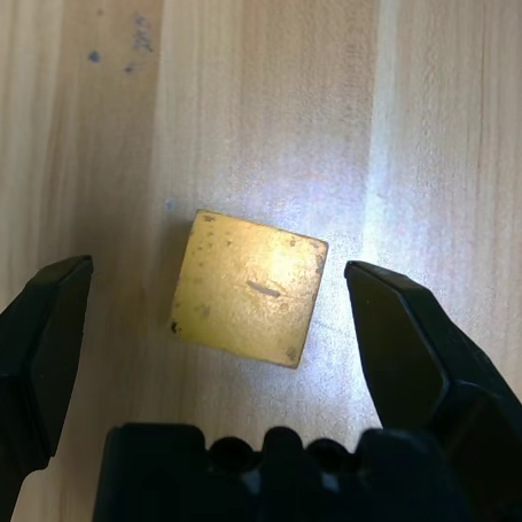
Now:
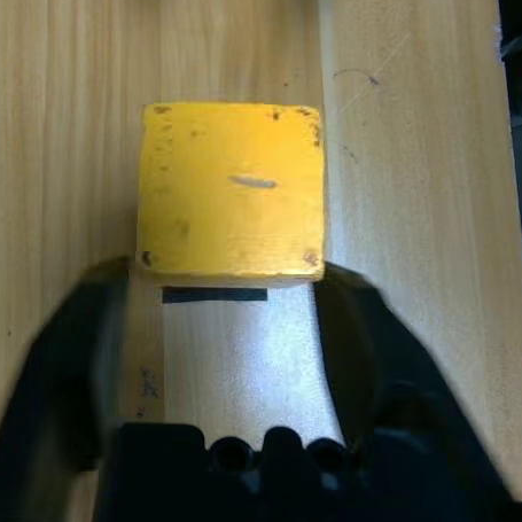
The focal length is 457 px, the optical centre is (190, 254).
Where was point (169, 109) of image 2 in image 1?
moved
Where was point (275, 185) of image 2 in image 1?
moved
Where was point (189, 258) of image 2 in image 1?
moved
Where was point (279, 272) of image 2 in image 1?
moved
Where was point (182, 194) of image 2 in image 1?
moved
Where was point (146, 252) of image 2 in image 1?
moved
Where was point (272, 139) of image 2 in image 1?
moved
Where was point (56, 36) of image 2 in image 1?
out of view
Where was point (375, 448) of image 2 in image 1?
on the gripper
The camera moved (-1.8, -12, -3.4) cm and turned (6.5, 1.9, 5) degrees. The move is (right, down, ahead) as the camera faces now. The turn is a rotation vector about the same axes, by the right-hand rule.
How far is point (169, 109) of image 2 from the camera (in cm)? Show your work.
Match in image 1: it moved, so can't triangulate
Depth by eye: about 10.2 cm
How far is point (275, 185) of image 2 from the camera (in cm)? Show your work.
Match in image 1: it moved, so can't triangulate
Depth by eye: about 10.0 cm
